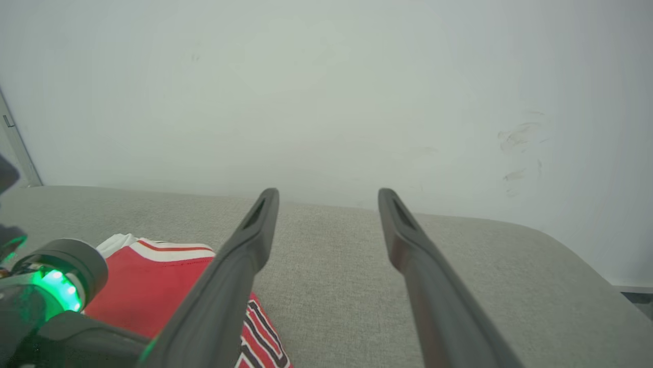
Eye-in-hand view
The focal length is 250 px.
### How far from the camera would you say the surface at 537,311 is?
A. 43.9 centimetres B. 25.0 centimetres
B.

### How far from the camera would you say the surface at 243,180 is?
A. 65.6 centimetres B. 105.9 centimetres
A.

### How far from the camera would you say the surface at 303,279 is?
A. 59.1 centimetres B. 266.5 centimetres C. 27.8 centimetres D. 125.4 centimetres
C.

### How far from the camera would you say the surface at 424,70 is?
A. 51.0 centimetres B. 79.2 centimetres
A.

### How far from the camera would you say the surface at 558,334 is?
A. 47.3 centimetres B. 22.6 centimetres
B.

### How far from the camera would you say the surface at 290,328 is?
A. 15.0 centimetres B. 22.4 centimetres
B.

